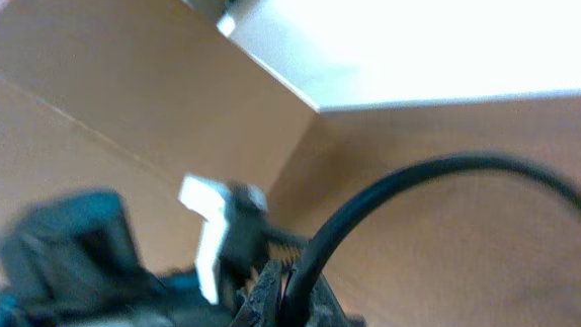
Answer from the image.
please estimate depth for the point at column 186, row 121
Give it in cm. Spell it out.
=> eighty-nine centimetres
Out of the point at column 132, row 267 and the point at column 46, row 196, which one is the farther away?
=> the point at column 46, row 196
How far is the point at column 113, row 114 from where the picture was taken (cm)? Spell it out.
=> eighty-one centimetres
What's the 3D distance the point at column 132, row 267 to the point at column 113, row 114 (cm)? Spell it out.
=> seventy centimetres
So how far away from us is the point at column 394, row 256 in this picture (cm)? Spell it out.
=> fifty-two centimetres
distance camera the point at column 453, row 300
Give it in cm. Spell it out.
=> forty-two centimetres
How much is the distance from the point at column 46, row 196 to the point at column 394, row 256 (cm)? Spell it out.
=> seventy-seven centimetres
